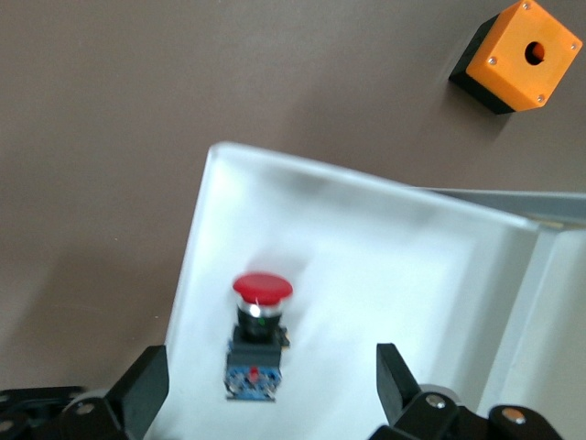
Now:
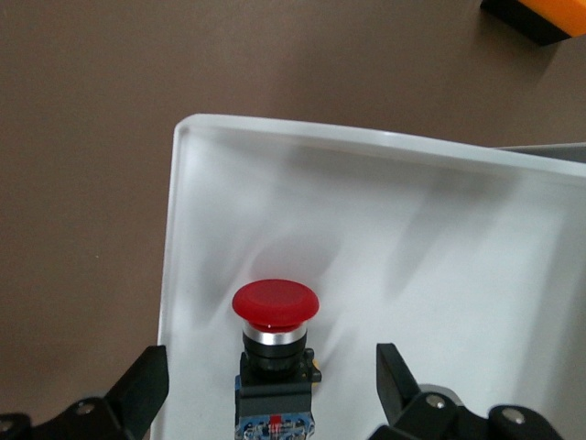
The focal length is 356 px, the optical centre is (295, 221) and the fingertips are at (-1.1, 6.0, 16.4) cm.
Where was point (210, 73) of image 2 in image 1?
[228, 105]
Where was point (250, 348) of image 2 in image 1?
[241, 318]
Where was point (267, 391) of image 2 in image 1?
[250, 349]
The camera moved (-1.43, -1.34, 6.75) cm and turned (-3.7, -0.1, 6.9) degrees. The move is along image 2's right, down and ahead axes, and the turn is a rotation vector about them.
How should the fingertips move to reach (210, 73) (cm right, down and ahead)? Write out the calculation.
In image 1: (228, 105)
Lens distortion: small
Without the rotation = (228, 105) rotated by (3.7, 0.1, -6.9) degrees = (212, 88)
Parallax in y = 88 - 73 = 15 px
Pixels from centre = 88 - 221 = -133 px
Depth = (focal length * move down - pixels from centre * move ahead) / parallax = (356 * (-1.34) - (-133) * 6.75) / 15 = (-477.04 - (-897.75)) / 15 = 420.71 / 15 = 28.0 cm
Right of the camera = (x - centre x) * depth / focal length = (210 - 295) * 28.0 / 356 = -6.7 cm
Down from the camera = (y - centre y) * depth / focal length = (73 - 221) * 28.0 / 356 = -11.6 cm
From the fingertips = (right, down, depth) - fingertips = (-6.7, -11.6, 28.0) - (-1.1, 6.0, 16.4) = (-5.6, -17.6, 11.6) cm
Would closing now pinch that exact spot? no
